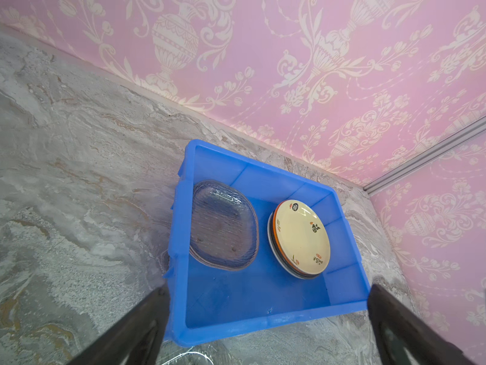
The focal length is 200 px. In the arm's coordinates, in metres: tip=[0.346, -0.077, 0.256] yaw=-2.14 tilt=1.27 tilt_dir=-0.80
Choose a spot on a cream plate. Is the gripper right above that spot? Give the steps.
Cream plate: at (301, 234)
Spot straight below the gripper: (145, 343)
Gap right in the image ≈ 0.243 m
Gap up in the image ≈ 0.191 m
Image right, in the arm's axes = (cos(yaw), sin(yaw)) = (cos(-2.14), sin(-2.14)) = (-0.539, -0.842)
Image up, in the arm's axes = (-sin(yaw), cos(yaw)) = (0.842, -0.539)
Move = gap right * image right + gap up * image up = 0.243 * (-0.539, -0.842) + 0.191 * (0.842, -0.539) = (0.030, -0.308) m
Goal = tip + move = (0.346, -0.077) + (0.030, -0.308) = (0.376, -0.385) m
Distance to move = sqrt(0.030^2 + (-0.308)^2) = 0.309 m
Lined up (within 0.02 m)? 0.309 >= 0.02, so no
